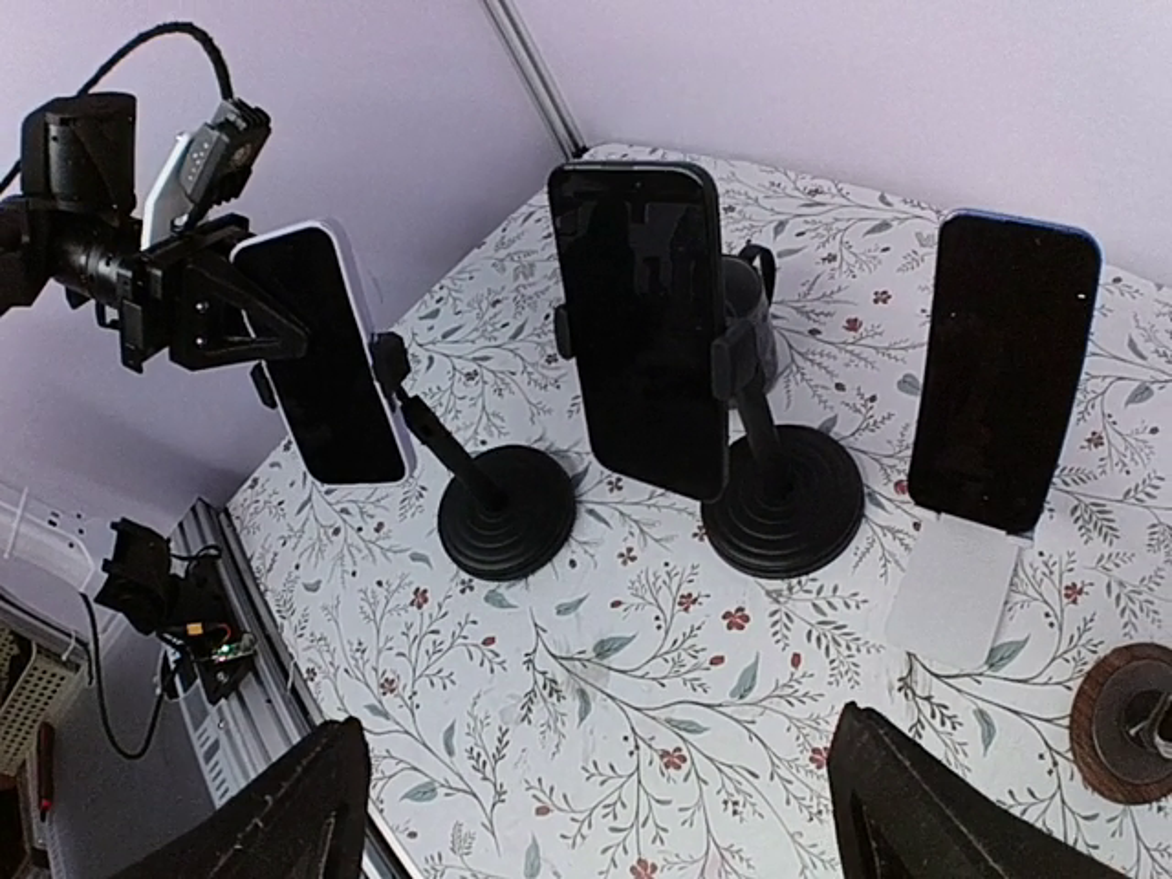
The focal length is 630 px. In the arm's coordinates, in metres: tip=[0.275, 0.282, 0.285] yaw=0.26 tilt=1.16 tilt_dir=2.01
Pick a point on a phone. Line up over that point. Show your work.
Phone: pixel (330, 348)
Going straight down, the gripper lands at: (788, 816)
Error right in the picture ≈ -0.159 m
Error up in the picture ≈ 0.206 m
Picture right, in the arm's axes = (cos(yaw), sin(yaw)) = (cos(0.26), sin(0.26)) = (0.966, 0.257)
Picture up, in the arm's axes = (-sin(yaw), cos(yaw)) = (-0.257, 0.966)
Move = error right × picture right + error up × picture up = -0.159 × (0.966, 0.257) + 0.206 × (-0.257, 0.966) = (-0.207, 0.158) m
New position = tip + move = (0.275, 0.282) + (-0.207, 0.158) = (0.068, 0.440) m
Distance to move = √((-0.207)² + 0.158²) = 0.260 m
Lined up before moving (within 0.02 m)? 0.260 ≥ 0.02, so no
